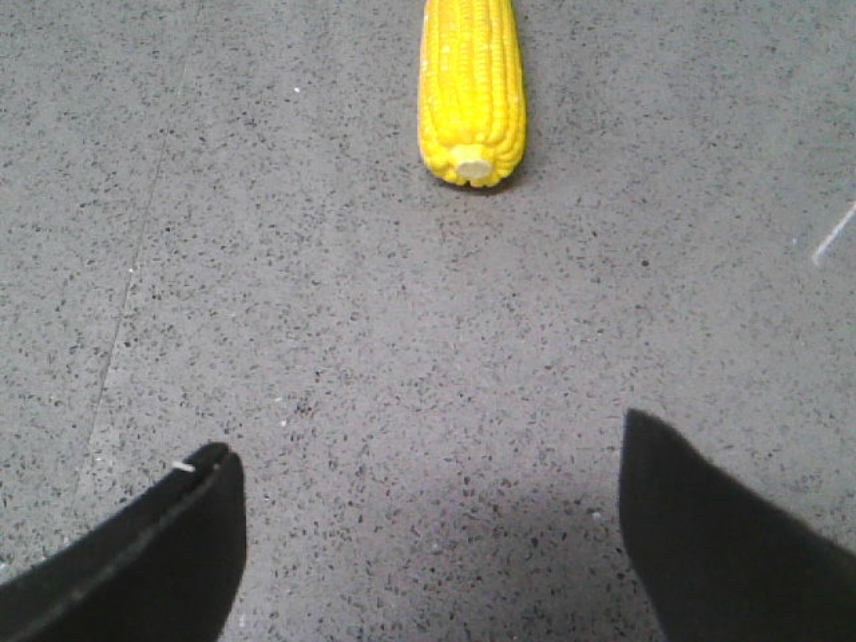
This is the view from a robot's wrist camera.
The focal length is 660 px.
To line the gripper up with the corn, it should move 17 millimetres to the right and 65 millimetres up.
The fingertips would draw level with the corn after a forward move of 228 millimetres.
